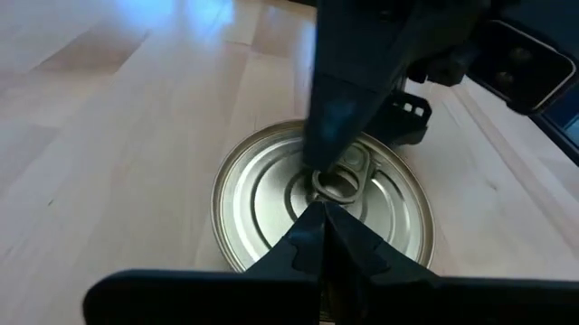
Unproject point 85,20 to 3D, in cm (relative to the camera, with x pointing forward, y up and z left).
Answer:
(21.0, 10.5, 15.0)

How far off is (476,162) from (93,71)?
25.2cm

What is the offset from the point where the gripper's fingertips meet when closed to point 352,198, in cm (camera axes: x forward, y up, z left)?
(1.4, 0.5, -1.5)

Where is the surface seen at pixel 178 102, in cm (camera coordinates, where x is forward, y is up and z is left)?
(17.4, 3.8, 6.8)

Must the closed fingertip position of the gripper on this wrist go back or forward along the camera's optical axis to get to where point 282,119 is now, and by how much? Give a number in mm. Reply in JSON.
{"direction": "forward", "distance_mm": 74}

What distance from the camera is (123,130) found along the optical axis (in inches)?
5.96

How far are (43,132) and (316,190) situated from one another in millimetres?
134

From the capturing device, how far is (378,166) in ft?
0.45

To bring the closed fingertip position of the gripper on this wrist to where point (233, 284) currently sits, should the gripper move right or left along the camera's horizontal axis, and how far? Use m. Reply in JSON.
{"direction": "left", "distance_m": 0.017}

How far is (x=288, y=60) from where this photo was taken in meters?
0.23

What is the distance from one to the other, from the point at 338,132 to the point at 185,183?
0.251 feet

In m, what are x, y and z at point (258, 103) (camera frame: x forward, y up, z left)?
(0.190, 0.040, 0.022)

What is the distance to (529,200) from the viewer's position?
0.597ft

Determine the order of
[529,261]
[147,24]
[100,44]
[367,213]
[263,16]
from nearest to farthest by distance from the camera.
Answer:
[367,213] < [529,261] < [100,44] < [147,24] < [263,16]

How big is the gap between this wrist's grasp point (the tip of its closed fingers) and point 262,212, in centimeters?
2.3

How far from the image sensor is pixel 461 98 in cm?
25.2

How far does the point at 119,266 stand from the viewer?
10.9 cm

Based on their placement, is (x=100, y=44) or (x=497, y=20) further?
(x=100, y=44)

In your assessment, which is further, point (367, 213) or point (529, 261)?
point (529, 261)

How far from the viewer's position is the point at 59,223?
4.50 inches

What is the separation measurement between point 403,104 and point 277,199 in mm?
111

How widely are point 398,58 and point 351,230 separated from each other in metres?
0.06

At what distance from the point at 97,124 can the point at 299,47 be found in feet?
0.55

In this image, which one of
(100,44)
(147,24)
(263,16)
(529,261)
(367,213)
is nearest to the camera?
(367,213)

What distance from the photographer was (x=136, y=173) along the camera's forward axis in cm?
13.6

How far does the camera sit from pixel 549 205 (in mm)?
183
